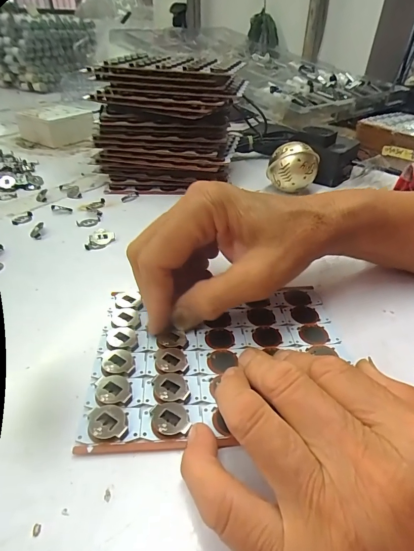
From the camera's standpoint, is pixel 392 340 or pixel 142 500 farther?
pixel 392 340

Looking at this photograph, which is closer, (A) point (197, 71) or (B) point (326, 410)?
(B) point (326, 410)

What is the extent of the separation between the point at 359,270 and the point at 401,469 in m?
0.196

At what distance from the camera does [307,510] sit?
110 mm

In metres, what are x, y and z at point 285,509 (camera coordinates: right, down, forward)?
(0.026, 0.079, 0.114)

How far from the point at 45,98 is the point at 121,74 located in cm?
54.8

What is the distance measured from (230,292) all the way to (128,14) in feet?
3.619

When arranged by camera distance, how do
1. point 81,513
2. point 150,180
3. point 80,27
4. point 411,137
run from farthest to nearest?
point 80,27, point 411,137, point 150,180, point 81,513

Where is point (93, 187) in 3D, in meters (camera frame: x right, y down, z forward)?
(-0.135, -0.105, 0.405)

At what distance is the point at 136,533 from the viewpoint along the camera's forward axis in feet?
0.439

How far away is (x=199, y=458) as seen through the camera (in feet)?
0.456

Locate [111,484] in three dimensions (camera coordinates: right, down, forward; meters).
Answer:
(-0.041, 0.091, 0.147)

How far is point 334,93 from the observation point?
61.1 cm

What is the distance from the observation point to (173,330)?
214 millimetres

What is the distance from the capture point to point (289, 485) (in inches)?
4.60

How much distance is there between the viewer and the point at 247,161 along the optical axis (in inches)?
19.97

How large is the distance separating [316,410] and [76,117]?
22.02 inches

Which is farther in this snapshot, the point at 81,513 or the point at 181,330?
the point at 181,330

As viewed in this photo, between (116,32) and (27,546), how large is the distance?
93.4cm

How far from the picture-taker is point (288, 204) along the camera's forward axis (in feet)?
0.650

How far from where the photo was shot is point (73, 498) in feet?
0.468

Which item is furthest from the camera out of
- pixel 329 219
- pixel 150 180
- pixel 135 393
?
pixel 150 180

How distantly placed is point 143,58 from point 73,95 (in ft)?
1.568
